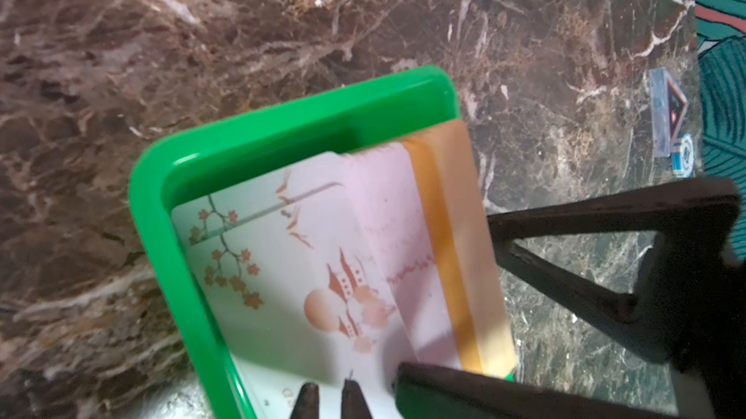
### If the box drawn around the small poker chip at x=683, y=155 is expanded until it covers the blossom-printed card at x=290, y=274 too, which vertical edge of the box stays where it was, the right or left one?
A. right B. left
A

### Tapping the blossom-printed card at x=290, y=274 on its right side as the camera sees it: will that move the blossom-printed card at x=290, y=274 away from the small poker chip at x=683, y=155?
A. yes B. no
A

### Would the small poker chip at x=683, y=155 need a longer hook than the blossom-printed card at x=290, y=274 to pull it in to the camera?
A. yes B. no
A

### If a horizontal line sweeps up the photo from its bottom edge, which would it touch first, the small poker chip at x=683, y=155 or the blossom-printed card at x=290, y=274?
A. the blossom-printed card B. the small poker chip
A

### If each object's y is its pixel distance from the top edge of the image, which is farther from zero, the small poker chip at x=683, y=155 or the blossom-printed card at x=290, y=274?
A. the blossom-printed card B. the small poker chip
A

